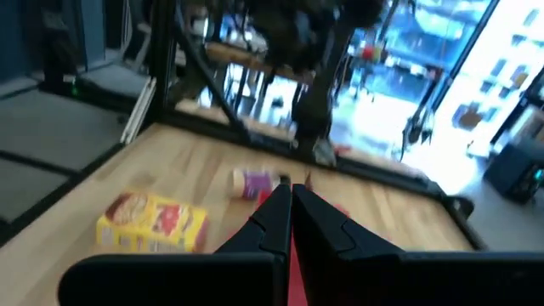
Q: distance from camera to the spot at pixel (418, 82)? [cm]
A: About 380.1 cm
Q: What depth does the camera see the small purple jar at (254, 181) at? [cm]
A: About 48.9 cm
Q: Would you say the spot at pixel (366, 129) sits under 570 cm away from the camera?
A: Yes
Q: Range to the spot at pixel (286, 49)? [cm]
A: About 34.1 cm
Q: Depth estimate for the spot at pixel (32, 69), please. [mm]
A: About 2460 mm
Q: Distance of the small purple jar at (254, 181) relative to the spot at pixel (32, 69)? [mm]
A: About 2996 mm
